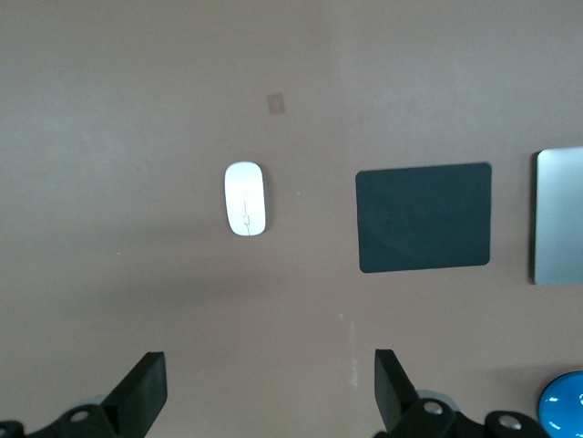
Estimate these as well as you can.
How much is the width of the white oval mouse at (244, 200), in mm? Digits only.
62
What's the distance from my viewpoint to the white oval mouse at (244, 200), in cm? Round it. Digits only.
54
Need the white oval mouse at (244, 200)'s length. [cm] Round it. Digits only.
11
